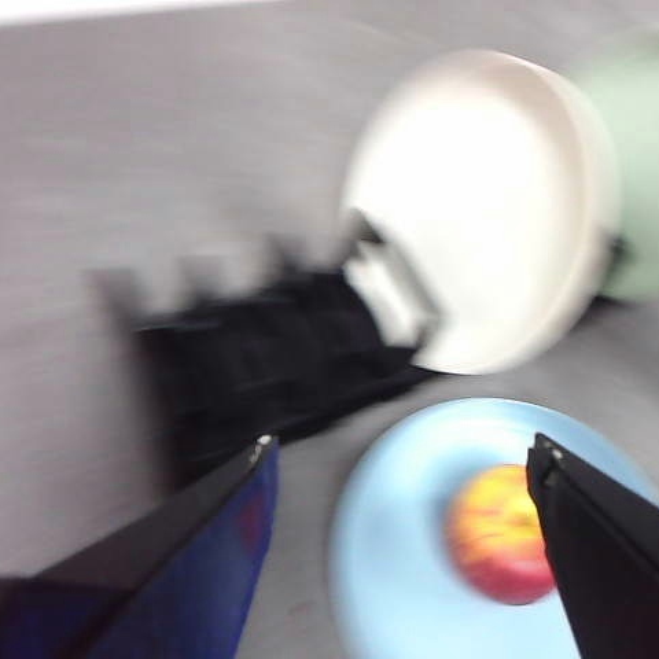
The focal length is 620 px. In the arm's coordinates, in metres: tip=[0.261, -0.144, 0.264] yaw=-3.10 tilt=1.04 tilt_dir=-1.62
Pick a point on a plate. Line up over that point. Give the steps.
Plate: at (394, 551)
Where the gripper would land: below the image
Gap right in the image ≈ 0.029 m
Gap up in the image ≈ 0.068 m
Image right, in the arm's axes = (cos(yaw), sin(yaw)) = (cos(-3.10), sin(-3.10)) = (-0.999, -0.042)
Image up, in the arm's axes = (-sin(yaw), cos(yaw)) = (0.042, -0.999)
Move = gap right × image right + gap up × image up = 0.029 × (-0.999, -0.042) + 0.068 × (0.042, -0.999) = (-0.026, -0.069) m
New position = tip + move = (0.261, -0.144) + (-0.026, -0.069) = (0.235, -0.213) m
Distance to move = √((-0.026)² + (-0.069)²) = 0.074 m
Lined up already (within 0.02 m)? 0.074 ≥ 0.02, so no
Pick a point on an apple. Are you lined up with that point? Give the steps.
Apple: at (504, 551)
Where the gripper would land: below the image
Gap right in the image ≈ 0.009 m
Gap up in the image ≈ -0.032 m (measured parallel to the ground, though from here the point appears above the landing spot)
Image right, in the arm's axes = (cos(yaw), sin(yaw)) = (cos(-3.10), sin(-3.10)) = (-0.999, -0.042)
Image up, in the arm's axes = (-sin(yaw), cos(yaw)) = (0.042, -0.999)
Move = gap right × image right + gap up × image up = 0.009 × (-0.999, -0.042) + (-0.032) × (0.042, -0.999) = (-0.010, 0.032) m
New position = tip + move = (0.261, -0.144) + (-0.010, 0.032) = (0.251, -0.112) m
Distance to move = √((-0.010)² + 0.032²) = 0.034 m
Lined up (within 0.02 m)? 0.034 ≥ 0.02, so no
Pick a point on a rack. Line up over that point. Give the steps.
Rack: at (272, 372)
Where the gripper would land: below the image
Gap right in the image ≈ -0.055 m
Gap up in the image ≈ 0.174 m
Image right, in the arm's axes = (cos(yaw), sin(yaw)) = (cos(-3.10), sin(-3.10)) = (-0.999, -0.042)
Image up, in the arm's axes = (-sin(yaw), cos(yaw)) = (0.042, -0.999)
Move = gap right × image right + gap up × image up = -0.055 × (-0.999, -0.042) + 0.174 × (0.042, -0.999) = (0.062, -0.172) m
New position = tip + move = (0.261, -0.144) + (0.062, -0.172) = (0.323, -0.316) m
Distance to move = √(0.062² + (-0.172)²) = 0.183 m
Lined up already (within 0.02 m)? 0.183 ≥ 0.02, so no
